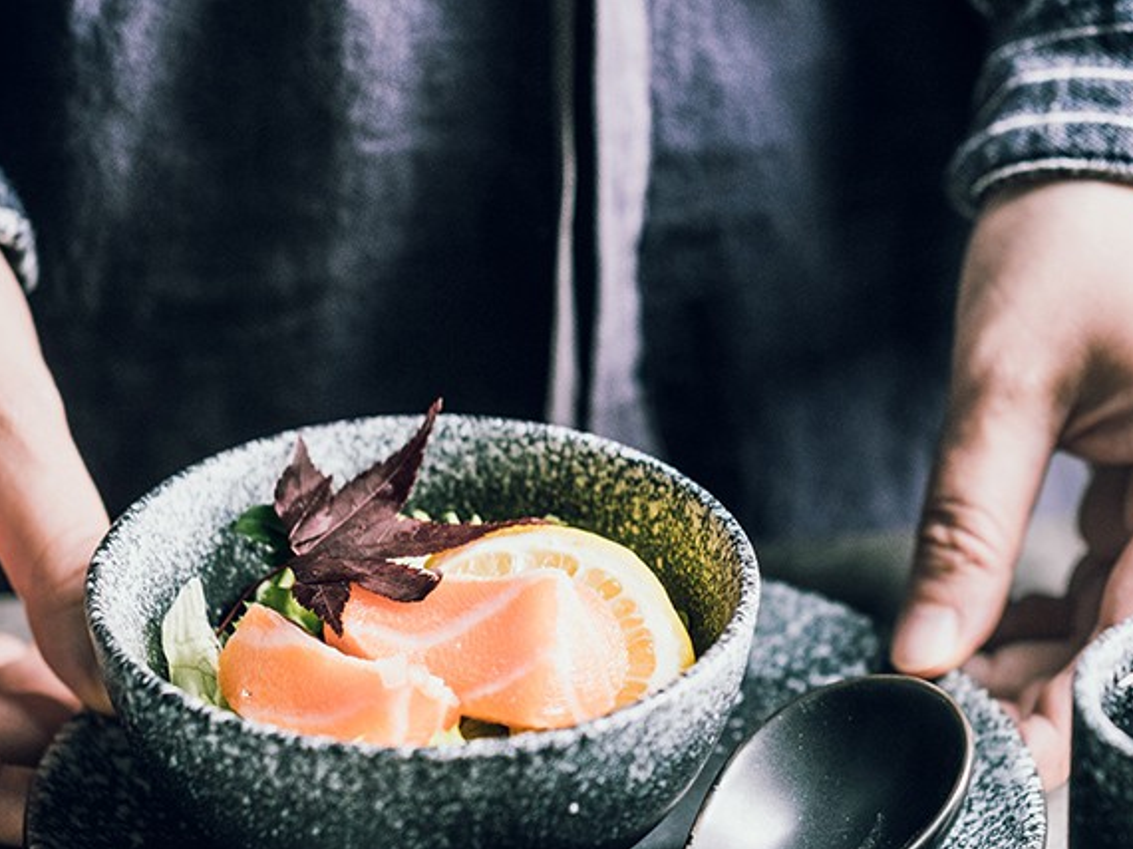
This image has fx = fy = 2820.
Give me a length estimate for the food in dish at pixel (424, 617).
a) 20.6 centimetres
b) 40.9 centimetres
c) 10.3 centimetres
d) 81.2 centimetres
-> c
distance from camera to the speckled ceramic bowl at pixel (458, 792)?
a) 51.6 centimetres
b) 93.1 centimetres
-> a
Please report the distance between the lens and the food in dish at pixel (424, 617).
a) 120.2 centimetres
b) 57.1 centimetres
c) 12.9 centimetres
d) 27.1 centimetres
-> b
